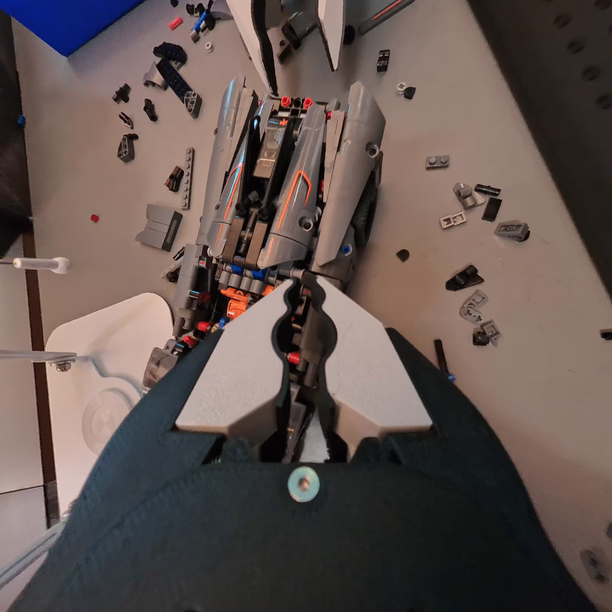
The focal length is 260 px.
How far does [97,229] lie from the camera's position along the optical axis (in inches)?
11.30

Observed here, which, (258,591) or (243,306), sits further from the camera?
(243,306)

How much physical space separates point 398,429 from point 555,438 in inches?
7.07

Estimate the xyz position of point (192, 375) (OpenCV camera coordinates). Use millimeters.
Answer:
(-34, 21, 76)

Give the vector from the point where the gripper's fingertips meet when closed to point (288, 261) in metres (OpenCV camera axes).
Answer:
(-0.011, -0.013, 0.012)

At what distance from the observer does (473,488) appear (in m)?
0.052

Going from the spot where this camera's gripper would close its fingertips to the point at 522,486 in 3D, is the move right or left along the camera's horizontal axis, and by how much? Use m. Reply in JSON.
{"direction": "right", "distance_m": 0.044}

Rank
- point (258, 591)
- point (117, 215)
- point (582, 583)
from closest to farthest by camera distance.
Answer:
1. point (258, 591)
2. point (582, 583)
3. point (117, 215)

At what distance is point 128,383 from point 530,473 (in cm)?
32.6

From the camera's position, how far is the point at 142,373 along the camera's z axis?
24.9 cm

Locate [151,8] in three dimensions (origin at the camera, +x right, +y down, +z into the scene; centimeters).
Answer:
(-18.0, -34.6, 29.9)

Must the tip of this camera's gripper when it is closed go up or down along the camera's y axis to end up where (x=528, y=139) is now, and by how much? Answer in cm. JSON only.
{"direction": "up", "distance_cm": 10.5}

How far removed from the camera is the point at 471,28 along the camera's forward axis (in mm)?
203

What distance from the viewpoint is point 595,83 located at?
0.526 ft

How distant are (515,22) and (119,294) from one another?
0.400 metres

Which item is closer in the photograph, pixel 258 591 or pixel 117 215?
pixel 258 591

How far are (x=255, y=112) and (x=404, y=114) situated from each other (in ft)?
0.408

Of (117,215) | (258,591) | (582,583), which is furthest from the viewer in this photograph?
(117,215)

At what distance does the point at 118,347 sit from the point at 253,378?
0.254m

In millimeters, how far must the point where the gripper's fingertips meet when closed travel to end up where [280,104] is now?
122

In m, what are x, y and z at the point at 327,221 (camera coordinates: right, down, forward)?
(0.013, -0.051, 0.156)

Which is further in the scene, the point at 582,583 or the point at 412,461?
the point at 582,583

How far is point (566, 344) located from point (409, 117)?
0.666 ft

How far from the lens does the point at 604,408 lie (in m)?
0.160

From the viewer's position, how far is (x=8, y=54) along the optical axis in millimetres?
350

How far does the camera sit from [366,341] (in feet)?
0.292

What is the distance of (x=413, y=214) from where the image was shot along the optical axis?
0.201 metres
